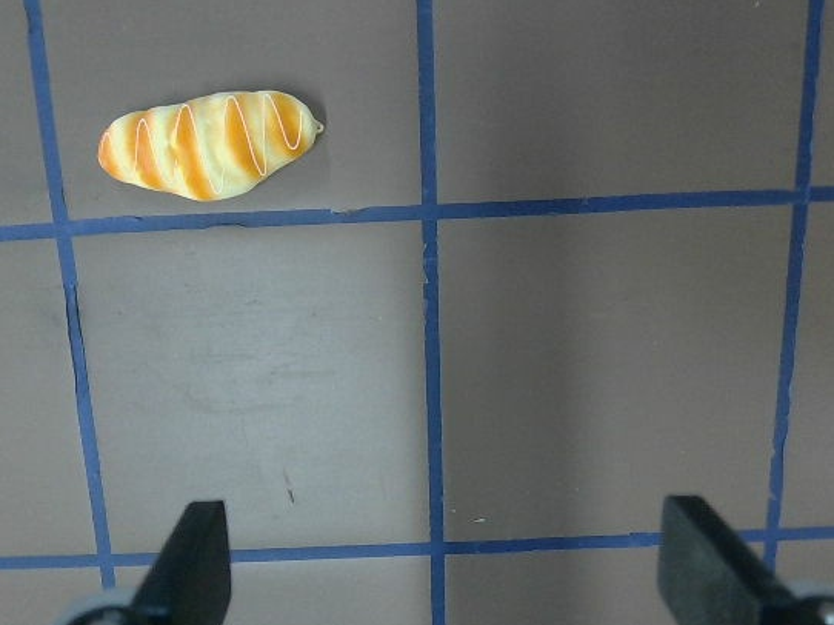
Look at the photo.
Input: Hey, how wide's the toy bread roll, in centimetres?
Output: 6.0 cm
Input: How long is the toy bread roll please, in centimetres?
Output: 13.5 cm
